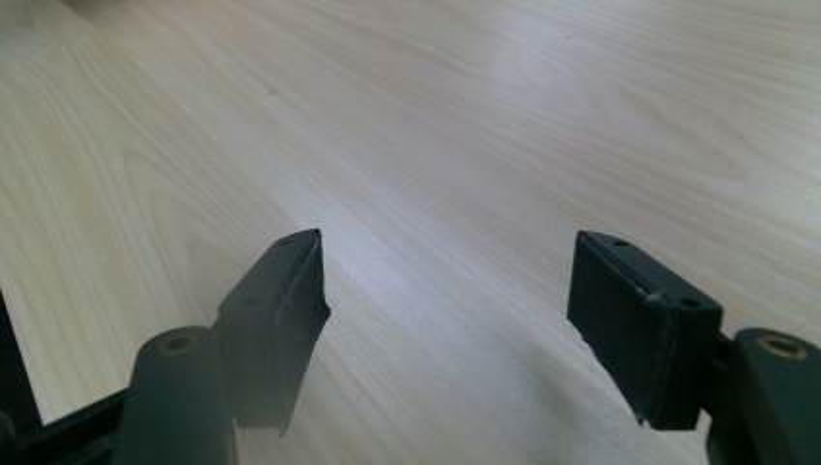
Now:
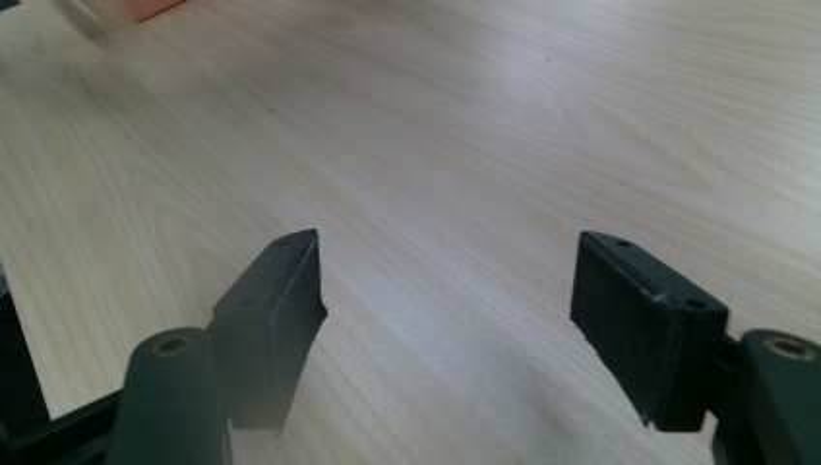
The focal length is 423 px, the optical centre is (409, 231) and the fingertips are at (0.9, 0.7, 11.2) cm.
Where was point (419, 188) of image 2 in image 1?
[432, 174]
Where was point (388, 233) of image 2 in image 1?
[398, 223]
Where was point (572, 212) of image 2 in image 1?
[596, 201]
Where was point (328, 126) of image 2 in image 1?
[333, 108]
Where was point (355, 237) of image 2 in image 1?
[363, 226]
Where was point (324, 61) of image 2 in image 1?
[329, 39]
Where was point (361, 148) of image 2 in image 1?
[368, 131]
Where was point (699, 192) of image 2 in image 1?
[735, 180]
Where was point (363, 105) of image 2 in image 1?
[370, 86]
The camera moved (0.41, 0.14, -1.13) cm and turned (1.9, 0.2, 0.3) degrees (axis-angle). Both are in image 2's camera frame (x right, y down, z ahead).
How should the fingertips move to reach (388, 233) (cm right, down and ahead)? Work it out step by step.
Same point in image 1: (398, 223)
Lens distortion: small
Corrected for the turn = (398, 223) rotated by (-1.9, -0.2, -0.3) degrees = (397, 237)
Parallax in x = 397 - 388 = 9 px, too small to triangulate
Estimated depth: about 17.8 cm
Right of the camera = (x - centre x) * depth / focal length = (388 - 409) * 17.8 / 423 = -0.9 cm
Down from the camera = (y - centre y) * depth / focal length = (233 - 231) * 17.8 / 423 = 0.1 cm
Offset = (right, down, depth) - fingertips = (-0.9, 0.1, 17.8) - (0.9, 0.7, 11.2) = (-1.8, -0.6, 6.6) cm
Between the fingers? no
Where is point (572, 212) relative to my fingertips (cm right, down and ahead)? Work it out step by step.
Same point in image 1: (596, 201)
Lens distortion: small
Corrected for the turn = (596, 201) rotated by (-1.9, -0.2, -0.3) degrees = (594, 214)
Parallax in x = 594 - 572 = 22 px
Pixels from centre = 594 - 409 = 185 px
Depth = (focal length * move right - pixels from centre * move ahead) / parallax = (423 * 0.41 - 185 * (-1.13)) / 22 = (173.43 - (-209.05)) / 22 = 382.48 / 22 = 17.4 cm
Right of the camera = (x - centre x) * depth / focal length = (572 - 409) * 17.4 / 423 = 6.7 cm
Down from the camera = (y - centre y) * depth / focal length = (212 - 231) * 17.4 / 423 = -0.8 cm
Offset = (right, down, depth) - fingertips = (6.7, -0.8, 17.4) - (0.9, 0.7, 11.2) = (5.8, -1.5, 6.2) cm
Between the fingers? no
